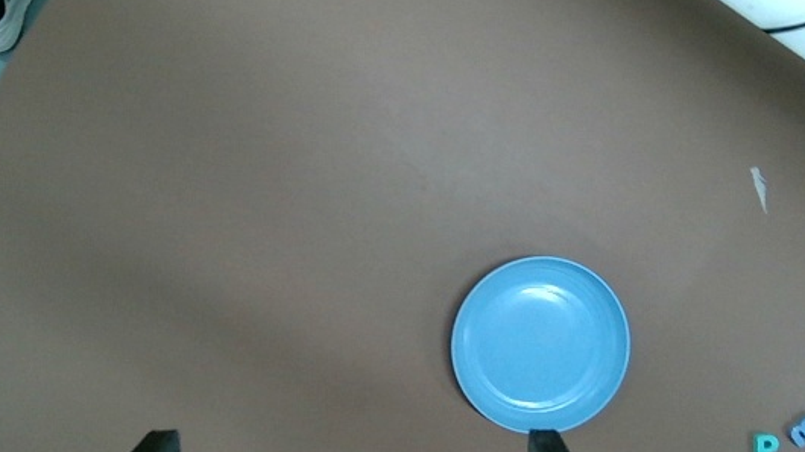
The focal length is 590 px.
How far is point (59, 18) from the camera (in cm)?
63.6
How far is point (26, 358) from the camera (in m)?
0.65
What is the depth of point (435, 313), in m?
0.66
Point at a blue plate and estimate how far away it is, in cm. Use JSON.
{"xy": [542, 326], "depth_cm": 66.0}
